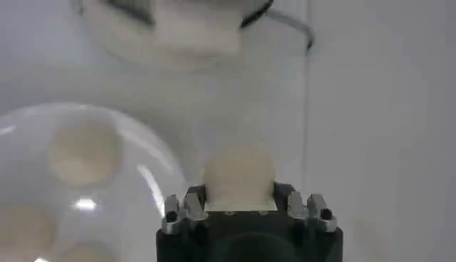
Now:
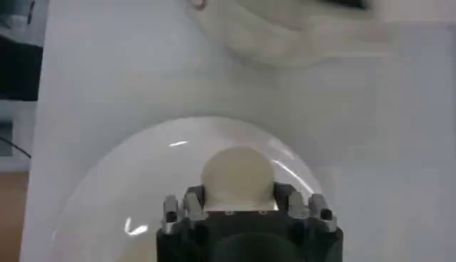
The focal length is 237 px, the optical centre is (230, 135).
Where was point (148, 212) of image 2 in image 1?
[10, 182]
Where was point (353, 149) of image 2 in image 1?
[211, 141]
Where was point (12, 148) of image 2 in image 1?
out of view
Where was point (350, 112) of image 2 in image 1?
[211, 112]
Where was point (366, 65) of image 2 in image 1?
[229, 77]
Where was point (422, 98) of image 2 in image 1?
[272, 107]
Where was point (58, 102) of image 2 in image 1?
out of view
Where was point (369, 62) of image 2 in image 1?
[232, 75]
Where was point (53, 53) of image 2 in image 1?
out of view
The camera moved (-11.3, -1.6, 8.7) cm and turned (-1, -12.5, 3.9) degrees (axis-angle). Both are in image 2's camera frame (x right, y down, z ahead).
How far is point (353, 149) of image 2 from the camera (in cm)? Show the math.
In image 1: (211, 141)
Lens distortion: small
Corrected for the turn = (211, 141) rotated by (1, 12.5, -3.9) degrees = (263, 136)
Disparity in x = 263 − 353 = -90 px
Pixels from centre = 263 − 230 = 33 px
Depth = (focal length × move right − pixels from centre × move ahead) ÷ disparity = (237 × (-11.3) − 33 × 8.7) ÷ (-90) = (-2678.1 − 287.1) ÷ (-90) = -2965.2 ÷ (-90) = 32.9 cm
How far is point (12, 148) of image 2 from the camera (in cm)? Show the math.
In image 1: out of view, so can't triangulate
Estimated depth ≈ 71.3 cm
